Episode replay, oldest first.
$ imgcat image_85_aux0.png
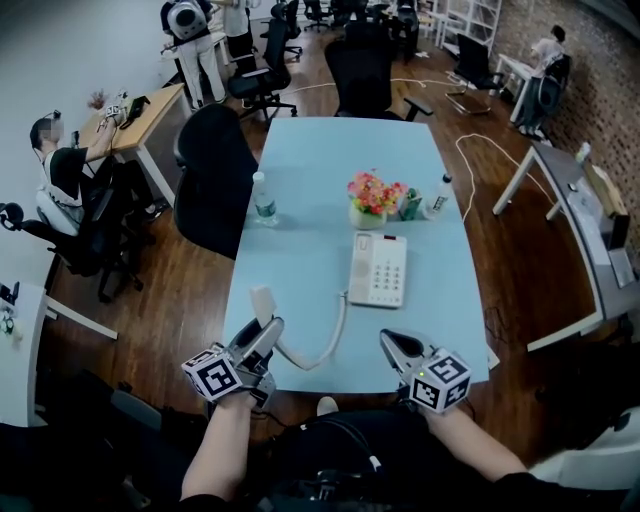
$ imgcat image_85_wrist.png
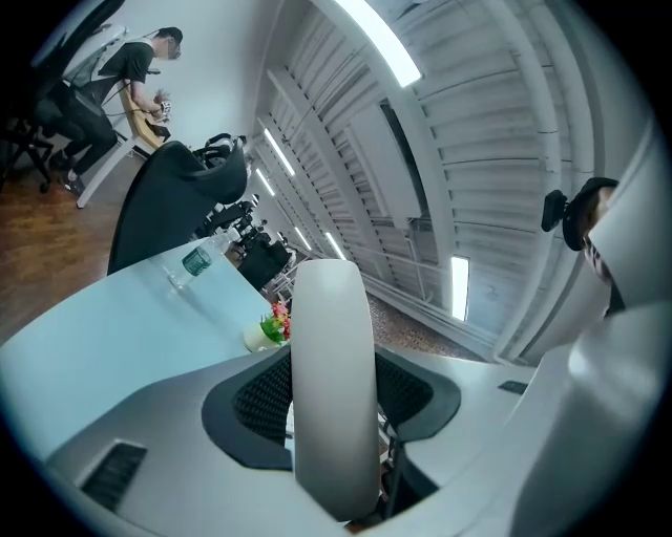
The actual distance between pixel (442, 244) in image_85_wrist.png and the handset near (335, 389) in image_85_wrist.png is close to 2.27m.
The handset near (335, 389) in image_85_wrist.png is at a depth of 0.08m.
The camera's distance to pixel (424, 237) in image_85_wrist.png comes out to 2.33m.
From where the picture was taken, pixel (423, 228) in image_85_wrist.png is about 2.22m away.
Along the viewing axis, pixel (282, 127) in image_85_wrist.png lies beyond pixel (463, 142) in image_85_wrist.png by 1.89m.
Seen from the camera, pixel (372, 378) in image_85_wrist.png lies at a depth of 0.08m.
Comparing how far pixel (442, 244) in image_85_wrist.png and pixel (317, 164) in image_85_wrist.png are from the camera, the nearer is pixel (442, 244) in image_85_wrist.png.
